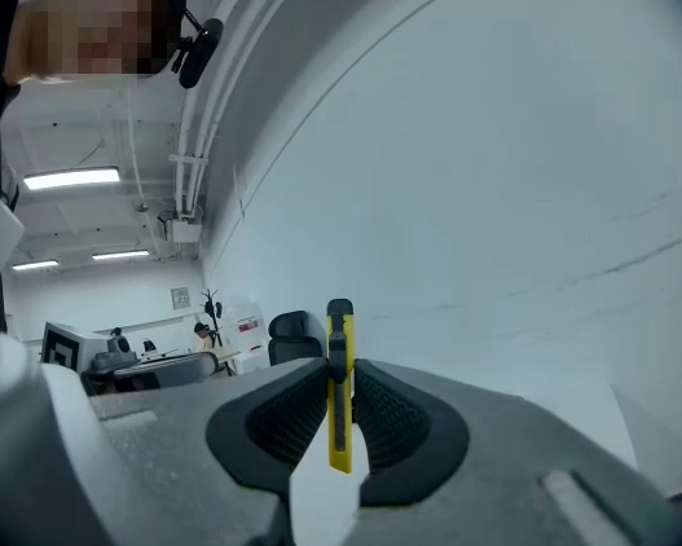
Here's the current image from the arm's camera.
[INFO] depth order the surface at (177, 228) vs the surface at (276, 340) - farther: the surface at (177, 228)
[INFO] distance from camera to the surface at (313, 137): 34.4 inches
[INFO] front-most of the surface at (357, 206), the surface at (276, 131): the surface at (357, 206)
